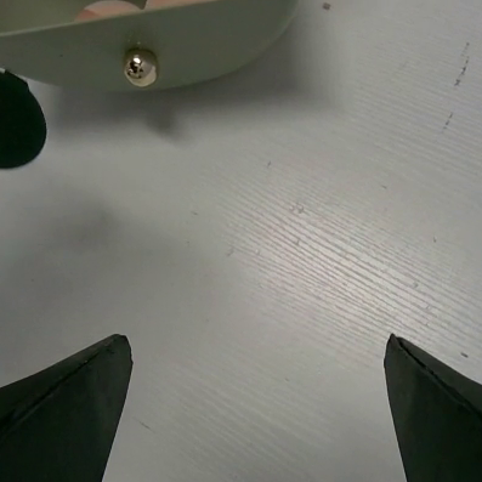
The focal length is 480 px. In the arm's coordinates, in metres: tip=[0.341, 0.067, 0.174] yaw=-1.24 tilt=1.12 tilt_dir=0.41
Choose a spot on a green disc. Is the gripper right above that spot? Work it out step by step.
Green disc: at (4, 118)
Going straight down, the gripper lands at: (308, 375)
Offset right in the image: about -0.132 m
Offset up in the image: about 0.115 m
Image right, in the arm's axes = (cos(yaw), sin(yaw)) = (cos(-1.24), sin(-1.24)) = (0.325, -0.946)
Image up, in the arm's axes = (-sin(yaw), cos(yaw)) = (0.946, 0.325)
Move = offset right * image right + offset up * image up = -0.132 * (0.325, -0.946) + 0.115 * (0.946, 0.325) = (0.066, 0.162) m
Goal = tip + move = (0.341, 0.067) + (0.066, 0.162) = (0.407, 0.229) m
Distance to move = sqrt(0.066^2 + 0.162^2) = 0.175 m
Lined up (within 0.02 m)? 0.175 >= 0.02, so no
